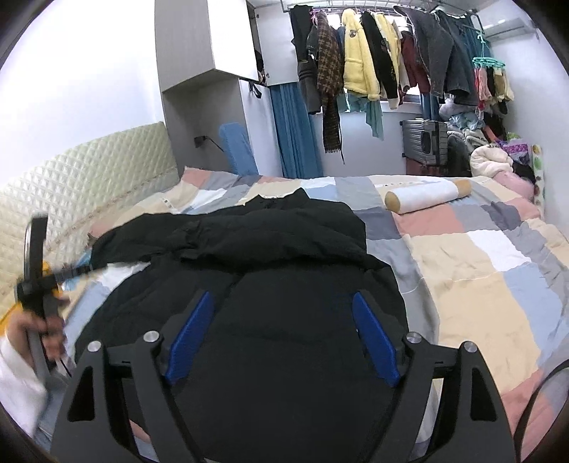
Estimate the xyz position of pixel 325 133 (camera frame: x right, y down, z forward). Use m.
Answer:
(0.319, -0.737, 1.451)

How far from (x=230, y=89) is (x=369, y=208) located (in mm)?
1394

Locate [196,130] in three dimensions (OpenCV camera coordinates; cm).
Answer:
(-69.4, -84.7, 154.8)

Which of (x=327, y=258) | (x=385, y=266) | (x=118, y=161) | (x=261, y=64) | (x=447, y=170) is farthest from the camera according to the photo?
(x=261, y=64)

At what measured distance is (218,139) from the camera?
158.3 centimetres

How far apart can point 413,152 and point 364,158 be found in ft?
1.946

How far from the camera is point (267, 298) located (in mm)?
327

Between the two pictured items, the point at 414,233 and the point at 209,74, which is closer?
the point at 414,233

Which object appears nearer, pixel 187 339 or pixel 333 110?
pixel 187 339

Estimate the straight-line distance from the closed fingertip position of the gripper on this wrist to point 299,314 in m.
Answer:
0.177

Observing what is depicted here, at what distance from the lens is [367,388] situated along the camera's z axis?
0.173 metres

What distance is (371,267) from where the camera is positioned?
13.62 inches

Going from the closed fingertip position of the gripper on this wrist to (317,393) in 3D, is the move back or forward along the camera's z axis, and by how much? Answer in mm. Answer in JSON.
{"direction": "forward", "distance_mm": 50}

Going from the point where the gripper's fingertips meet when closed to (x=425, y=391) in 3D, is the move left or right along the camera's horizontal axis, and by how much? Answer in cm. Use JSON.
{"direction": "right", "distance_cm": 4.2}

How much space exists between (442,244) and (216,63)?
1450 mm

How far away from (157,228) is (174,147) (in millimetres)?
1006

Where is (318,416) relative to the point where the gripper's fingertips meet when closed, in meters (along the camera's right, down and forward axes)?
(0.035, 0.140, 0.027)

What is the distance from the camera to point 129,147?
943mm

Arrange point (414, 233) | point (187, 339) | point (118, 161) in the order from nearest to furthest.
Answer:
point (187, 339) < point (414, 233) < point (118, 161)

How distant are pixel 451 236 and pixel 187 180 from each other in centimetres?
117.6

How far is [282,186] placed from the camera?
3.287ft

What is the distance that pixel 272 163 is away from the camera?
2078mm

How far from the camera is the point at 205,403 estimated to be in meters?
0.177

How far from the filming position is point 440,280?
0.316m

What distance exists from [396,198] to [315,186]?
419mm

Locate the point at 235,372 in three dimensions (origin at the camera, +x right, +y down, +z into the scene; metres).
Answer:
(-0.053, 0.158, 0.212)
